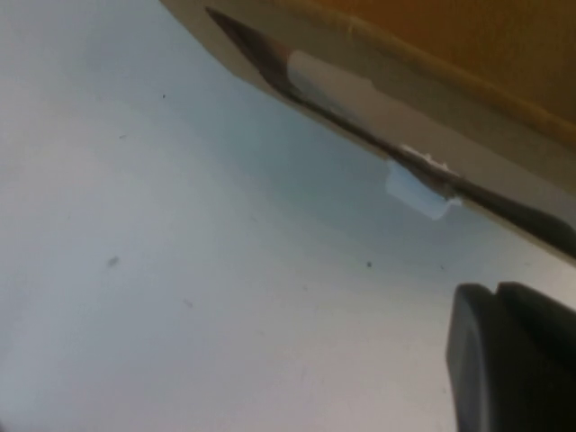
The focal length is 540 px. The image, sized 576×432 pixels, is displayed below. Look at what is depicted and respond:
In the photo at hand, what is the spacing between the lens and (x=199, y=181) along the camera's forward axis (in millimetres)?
449

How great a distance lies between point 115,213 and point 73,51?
0.22 m

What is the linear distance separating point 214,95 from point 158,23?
0.409 feet

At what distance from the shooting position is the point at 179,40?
1.758ft

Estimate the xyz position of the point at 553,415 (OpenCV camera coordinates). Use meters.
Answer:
(0.034, 0.024, 0.068)

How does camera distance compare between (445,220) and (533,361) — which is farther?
(445,220)

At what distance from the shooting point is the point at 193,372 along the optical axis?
0.37 meters

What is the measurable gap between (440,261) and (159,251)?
0.21m

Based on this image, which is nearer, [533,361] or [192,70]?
[533,361]

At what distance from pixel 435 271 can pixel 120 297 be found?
0.758 feet

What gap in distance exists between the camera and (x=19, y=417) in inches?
15.15

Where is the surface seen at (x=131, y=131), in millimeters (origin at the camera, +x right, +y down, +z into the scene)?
(-134, -82, 493)

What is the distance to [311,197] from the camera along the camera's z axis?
41.6cm

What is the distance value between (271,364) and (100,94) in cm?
32.1

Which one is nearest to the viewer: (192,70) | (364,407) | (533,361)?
(533,361)

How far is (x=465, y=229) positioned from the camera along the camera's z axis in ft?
1.23

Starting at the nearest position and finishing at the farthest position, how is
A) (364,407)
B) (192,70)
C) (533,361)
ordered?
(533,361), (364,407), (192,70)

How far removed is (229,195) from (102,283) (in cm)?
12.0

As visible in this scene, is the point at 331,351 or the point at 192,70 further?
the point at 192,70

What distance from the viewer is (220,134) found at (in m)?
0.47

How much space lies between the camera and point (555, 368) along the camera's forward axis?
8.2 centimetres

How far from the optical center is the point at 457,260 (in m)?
0.37

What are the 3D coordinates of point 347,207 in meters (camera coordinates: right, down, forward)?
(0.050, -0.011, 0.405)
